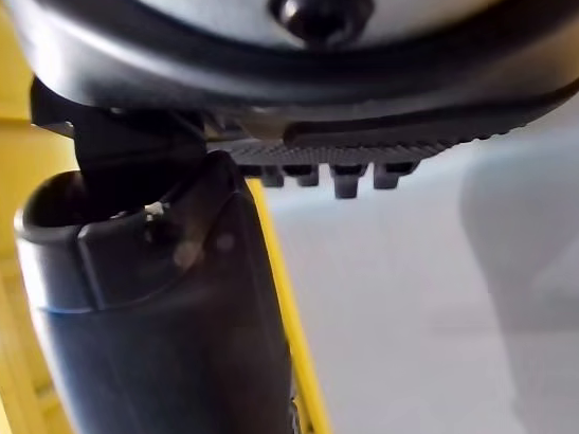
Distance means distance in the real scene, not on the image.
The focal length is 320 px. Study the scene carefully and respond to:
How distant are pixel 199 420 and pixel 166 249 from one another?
0.042 m

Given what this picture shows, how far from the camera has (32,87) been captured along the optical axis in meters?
0.066

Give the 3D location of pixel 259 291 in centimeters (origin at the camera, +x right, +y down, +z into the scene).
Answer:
(-0.7, 1.8, 7.6)

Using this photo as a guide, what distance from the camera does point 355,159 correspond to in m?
0.085

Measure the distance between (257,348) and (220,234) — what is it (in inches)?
1.18

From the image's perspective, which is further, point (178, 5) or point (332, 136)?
point (332, 136)

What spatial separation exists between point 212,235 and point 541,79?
6.6 cm

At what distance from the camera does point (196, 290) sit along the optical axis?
0.212 feet

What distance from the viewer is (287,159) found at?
3.40 inches

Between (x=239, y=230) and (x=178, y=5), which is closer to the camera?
(x=178, y=5)

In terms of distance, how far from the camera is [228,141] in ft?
0.246

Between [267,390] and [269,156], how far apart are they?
0.060m

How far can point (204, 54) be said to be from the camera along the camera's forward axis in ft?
0.166

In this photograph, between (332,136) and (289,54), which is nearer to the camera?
(289,54)

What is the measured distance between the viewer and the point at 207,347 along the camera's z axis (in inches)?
2.67

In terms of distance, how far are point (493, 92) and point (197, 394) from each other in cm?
8.3

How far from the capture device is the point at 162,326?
6.5 centimetres

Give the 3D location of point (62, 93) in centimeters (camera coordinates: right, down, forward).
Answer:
(-4.3, -2.3, 6.0)

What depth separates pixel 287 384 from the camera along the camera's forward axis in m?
0.089

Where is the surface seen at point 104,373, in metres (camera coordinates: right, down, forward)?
(-0.039, 0.033, 0.068)

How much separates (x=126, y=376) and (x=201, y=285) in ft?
0.082
